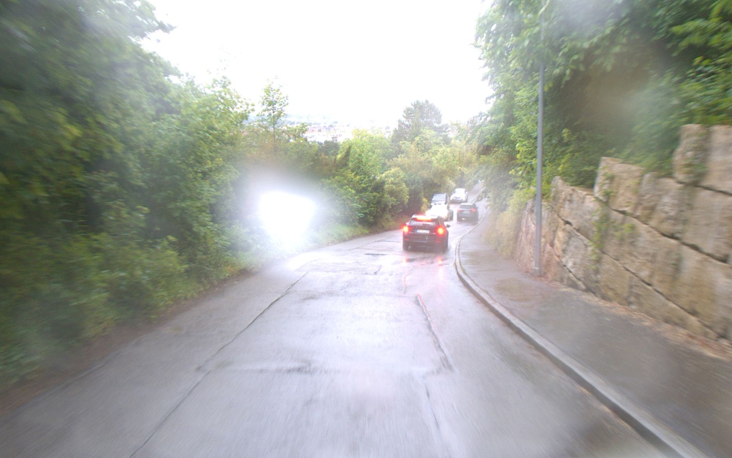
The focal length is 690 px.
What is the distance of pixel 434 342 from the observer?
337 inches

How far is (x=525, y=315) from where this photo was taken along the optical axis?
9.85m

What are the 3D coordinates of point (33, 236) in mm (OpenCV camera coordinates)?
(-4221, 94, 8771)

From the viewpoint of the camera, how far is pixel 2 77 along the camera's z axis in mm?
6755

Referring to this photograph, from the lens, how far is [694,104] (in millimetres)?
8280

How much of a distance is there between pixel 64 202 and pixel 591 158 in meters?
9.67

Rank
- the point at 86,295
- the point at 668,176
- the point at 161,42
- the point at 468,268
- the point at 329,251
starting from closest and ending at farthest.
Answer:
the point at 86,295, the point at 161,42, the point at 668,176, the point at 468,268, the point at 329,251

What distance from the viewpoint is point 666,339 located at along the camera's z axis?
7.48 m

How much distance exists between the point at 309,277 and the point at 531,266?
5.69 meters

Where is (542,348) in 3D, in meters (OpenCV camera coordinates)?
(2.06, 1.33, 8.03)

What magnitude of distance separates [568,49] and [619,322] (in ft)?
19.8

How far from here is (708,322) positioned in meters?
7.72

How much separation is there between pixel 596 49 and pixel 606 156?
1976 millimetres

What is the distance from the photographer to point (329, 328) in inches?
373

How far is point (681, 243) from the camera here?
8543 mm

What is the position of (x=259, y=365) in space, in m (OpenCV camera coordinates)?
(-1.07, 1.31, 6.98)

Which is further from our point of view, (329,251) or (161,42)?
(329,251)

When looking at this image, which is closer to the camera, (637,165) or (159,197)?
(637,165)

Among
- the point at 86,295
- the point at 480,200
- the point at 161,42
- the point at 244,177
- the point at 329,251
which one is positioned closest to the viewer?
the point at 86,295

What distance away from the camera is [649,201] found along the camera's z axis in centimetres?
960

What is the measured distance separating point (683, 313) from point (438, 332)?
3.04m

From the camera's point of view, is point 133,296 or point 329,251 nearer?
point 133,296

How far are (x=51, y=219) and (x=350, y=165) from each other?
33.3 metres
